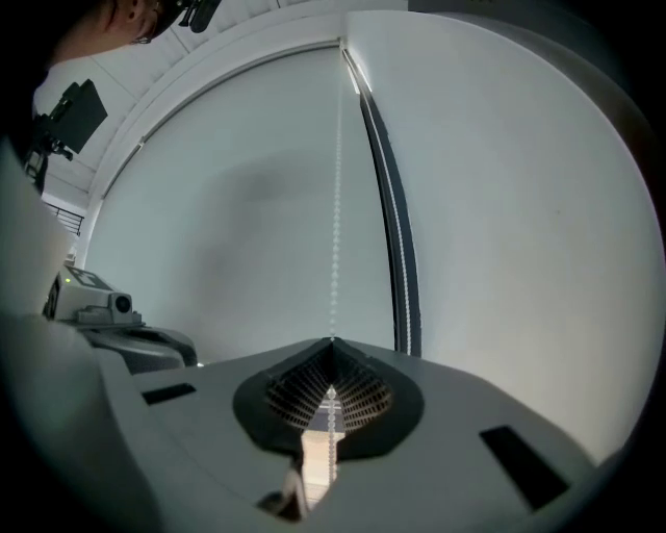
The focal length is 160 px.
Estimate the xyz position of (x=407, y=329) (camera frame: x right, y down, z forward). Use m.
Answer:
(0.113, 0.100, 0.218)

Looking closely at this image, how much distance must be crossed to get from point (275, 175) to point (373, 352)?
0.37 meters

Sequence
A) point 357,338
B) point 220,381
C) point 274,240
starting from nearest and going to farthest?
1. point 220,381
2. point 357,338
3. point 274,240

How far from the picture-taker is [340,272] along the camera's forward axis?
0.26m

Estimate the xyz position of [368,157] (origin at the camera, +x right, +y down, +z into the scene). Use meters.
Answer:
(0.075, -0.226, 0.293)

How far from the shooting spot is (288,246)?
11.18 inches

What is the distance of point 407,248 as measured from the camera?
0.774 ft

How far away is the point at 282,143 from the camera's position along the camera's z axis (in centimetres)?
33.1

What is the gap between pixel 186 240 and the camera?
329 mm

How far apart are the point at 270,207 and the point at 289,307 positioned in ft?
0.67

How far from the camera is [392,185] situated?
26.1 cm

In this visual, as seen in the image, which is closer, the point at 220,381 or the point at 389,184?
the point at 220,381

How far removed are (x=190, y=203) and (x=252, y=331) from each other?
41.2 centimetres

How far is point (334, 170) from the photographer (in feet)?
0.97

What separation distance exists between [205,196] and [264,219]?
0.779 ft

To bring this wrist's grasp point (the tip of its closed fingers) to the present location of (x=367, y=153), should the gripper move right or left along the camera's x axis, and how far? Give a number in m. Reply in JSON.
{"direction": "right", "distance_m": 0.081}

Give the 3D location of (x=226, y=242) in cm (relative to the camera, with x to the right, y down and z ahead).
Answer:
(-23.8, -4.9, 30.9)

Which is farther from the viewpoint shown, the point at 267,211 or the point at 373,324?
the point at 267,211

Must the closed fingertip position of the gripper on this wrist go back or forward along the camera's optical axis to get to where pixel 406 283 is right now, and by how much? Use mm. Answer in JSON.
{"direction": "forward", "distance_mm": 123}

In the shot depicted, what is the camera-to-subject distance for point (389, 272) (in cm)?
25.2

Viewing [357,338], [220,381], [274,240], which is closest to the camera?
[220,381]

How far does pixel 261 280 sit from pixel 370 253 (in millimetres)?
207

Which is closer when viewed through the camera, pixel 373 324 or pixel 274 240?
pixel 373 324

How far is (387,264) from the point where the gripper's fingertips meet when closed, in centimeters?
18.5

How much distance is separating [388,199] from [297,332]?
287 mm

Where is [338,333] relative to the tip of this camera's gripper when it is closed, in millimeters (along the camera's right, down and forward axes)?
(16, 62, 141)

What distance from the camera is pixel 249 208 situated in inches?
12.35
